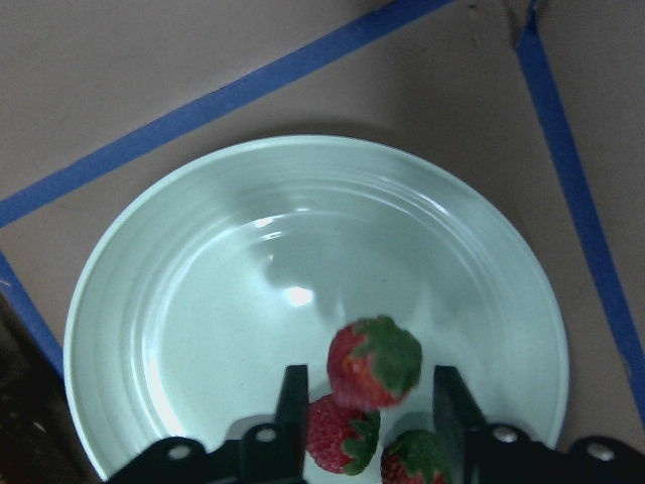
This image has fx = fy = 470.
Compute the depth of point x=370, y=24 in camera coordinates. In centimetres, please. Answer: approx. 17.5 cm
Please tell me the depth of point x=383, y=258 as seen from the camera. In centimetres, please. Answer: approx. 19.1 cm
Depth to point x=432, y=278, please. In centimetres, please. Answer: approx. 19.2 cm
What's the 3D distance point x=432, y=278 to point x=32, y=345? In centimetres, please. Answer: approx. 18.0 cm
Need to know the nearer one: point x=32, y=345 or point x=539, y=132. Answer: point x=539, y=132
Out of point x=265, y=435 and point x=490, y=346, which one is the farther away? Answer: point x=490, y=346
